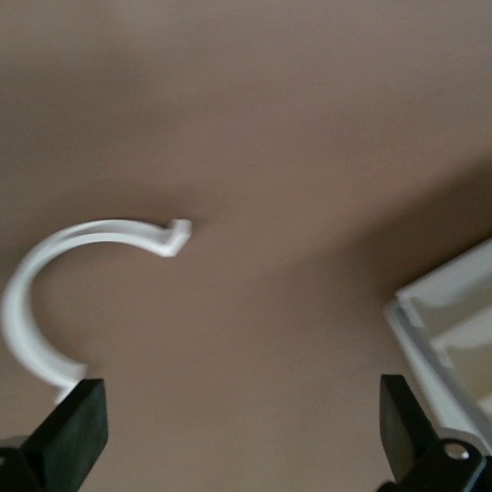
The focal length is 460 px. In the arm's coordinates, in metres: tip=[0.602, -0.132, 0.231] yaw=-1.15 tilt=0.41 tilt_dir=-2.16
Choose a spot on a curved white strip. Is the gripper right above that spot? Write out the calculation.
Curved white strip: at (34, 351)
Going straight down, the gripper lands at: (193, 167)
Error right in the picture ≈ -0.150 m
Error up in the picture ≈ -0.145 m
Picture right, in the arm's axes = (cos(yaw), sin(yaw)) = (cos(-1.15), sin(-1.15)) = (0.408, -0.913)
Picture up, in the arm's axes = (-sin(yaw), cos(yaw)) = (0.913, 0.408)
Move = error right × picture right + error up × picture up = -0.150 × (0.408, -0.913) + (-0.145) × (0.913, 0.408) = (-0.194, 0.078) m
Goal = tip + move = (0.602, -0.132) + (-0.194, 0.078) = (0.408, -0.054) m
Length of the move = √((-0.194)² + 0.078²) = 0.209 m
Lined up (within 0.02 m)? 0.209 ≥ 0.02, so no
